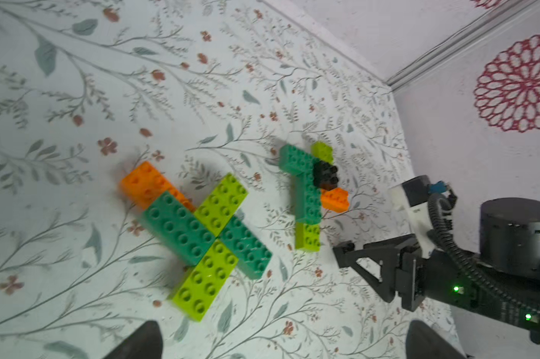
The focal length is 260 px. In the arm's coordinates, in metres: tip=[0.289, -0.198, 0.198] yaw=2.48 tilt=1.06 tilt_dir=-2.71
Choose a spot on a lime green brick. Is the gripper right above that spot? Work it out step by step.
Lime green brick: at (194, 296)
Going straight down, the gripper lands at: (152, 320)
Offset right in the picture ≈ 0.023 m
Offset up in the picture ≈ 0.018 m
Picture right, in the arm's axes = (cos(yaw), sin(yaw)) = (cos(2.48), sin(2.48)) = (-0.789, 0.614)
Picture up, in the arm's axes = (-sin(yaw), cos(yaw)) = (-0.614, -0.789)
Move = offset right · picture right + offset up · picture up = 0.023 · (-0.789, 0.614) + 0.018 · (-0.614, -0.789) = (-0.029, 0.000) m
Target = tip + move = (0.289, -0.198) + (-0.029, 0.000) = (0.260, -0.198) m
Distance to move = √((-0.029)² + 0.000²) = 0.029 m
Lined up (within 0.02 m)? 0.029 ≥ 0.02, so no
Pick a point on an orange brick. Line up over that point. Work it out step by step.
Orange brick: at (143, 185)
Going straight down, the gripper lands at: (152, 320)
Offset right in the picture ≈ -0.033 m
Offset up in the picture ≈ 0.109 m
Picture right, in the arm's axes = (cos(yaw), sin(yaw)) = (cos(2.48), sin(2.48)) = (-0.789, 0.614)
Picture up, in the arm's axes = (-sin(yaw), cos(yaw)) = (-0.614, -0.789)
Move = offset right · picture right + offset up · picture up = -0.033 · (-0.789, 0.614) + 0.109 · (-0.614, -0.789) = (-0.041, -0.106) m
Target = tip + move = (0.289, -0.198) + (-0.041, -0.106) = (0.248, -0.304) m
Distance to move = √((-0.041)² + (-0.106)²) = 0.114 m
Lined up before moving (within 0.02 m)? 0.114 ≥ 0.02, so no
